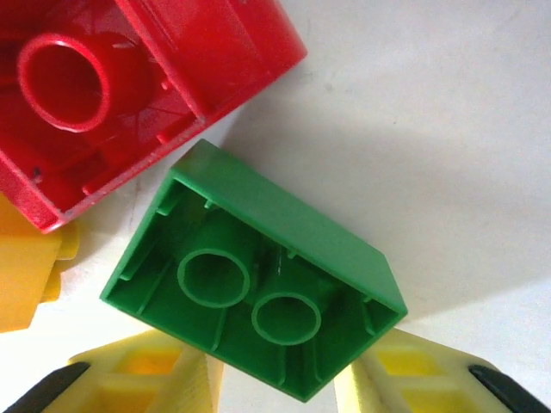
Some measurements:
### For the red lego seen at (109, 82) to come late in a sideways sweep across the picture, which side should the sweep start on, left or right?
right

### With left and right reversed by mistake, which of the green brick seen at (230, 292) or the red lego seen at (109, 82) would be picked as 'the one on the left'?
the green brick

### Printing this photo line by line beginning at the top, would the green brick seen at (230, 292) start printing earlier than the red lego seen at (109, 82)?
no

